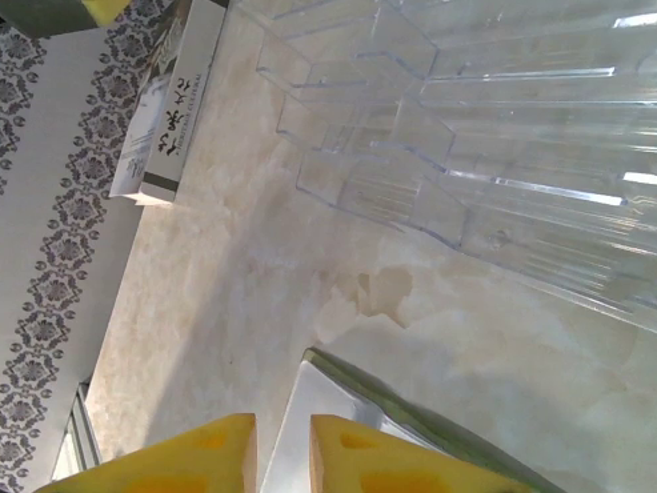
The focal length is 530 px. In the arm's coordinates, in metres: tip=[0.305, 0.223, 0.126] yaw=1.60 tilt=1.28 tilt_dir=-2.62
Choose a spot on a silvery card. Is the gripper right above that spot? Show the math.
Silvery card: pixel (361, 404)
Spot straight below the gripper: (628, 482)
Error right in the image ≈ -0.100 m
Error up in the image ≈ 0.044 m
Image right, in the arm's axes = (cos(yaw), sin(yaw)) = (cos(1.60), sin(1.60)) = (-0.029, 1.000)
Image up, in the arm's axes = (-sin(yaw), cos(yaw)) = (-1.000, -0.029)
Move = error right × image right + error up × image up = -0.100 × (-0.029, 1.000) + 0.044 × (-1.000, -0.029) = (-0.041, -0.101) m
New position = tip + move = (0.305, 0.223) + (-0.041, -0.101) = (0.264, 0.122) m
Length of the move = √((-0.041)² + (-0.101)²) = 0.109 m
Lined up (within 0.02 m)? 0.109 ≥ 0.02, so no
